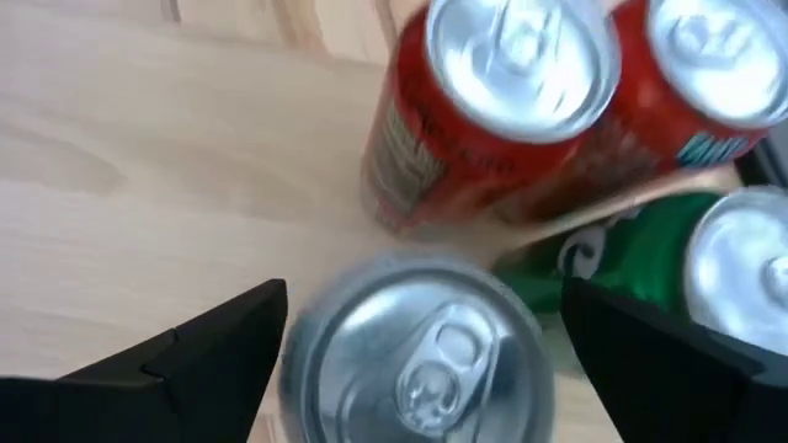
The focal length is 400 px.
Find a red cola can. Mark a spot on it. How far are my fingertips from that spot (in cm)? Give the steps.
Where the fingertips would meet: at (429, 291), depth ≈ 10.9 cm
Red cola can: at (501, 78), depth ≈ 10.8 cm
Forward = object depth - fingertip depth = 10.8 - 10.9 = -0.1 cm
Right of the fingertips ≈ 2.0 cm
Down from the fingertips ≈ -5.8 cm
Straight-line distance = √(forward² + right² + down²) = √((-0.1)² + 2.0² + (-5.8)²) = 6.1 cm
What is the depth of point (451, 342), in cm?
9.2
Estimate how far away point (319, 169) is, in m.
0.225
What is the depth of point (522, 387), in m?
0.092
